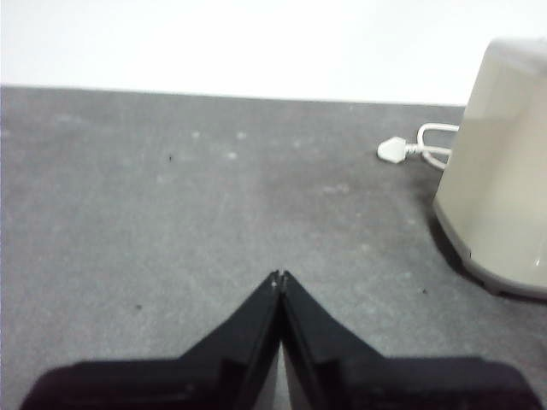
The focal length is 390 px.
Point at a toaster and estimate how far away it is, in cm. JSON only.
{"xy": [504, 171], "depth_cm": 27.9}
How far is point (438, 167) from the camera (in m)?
0.52
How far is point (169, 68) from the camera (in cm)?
67.5
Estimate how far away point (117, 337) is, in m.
0.25
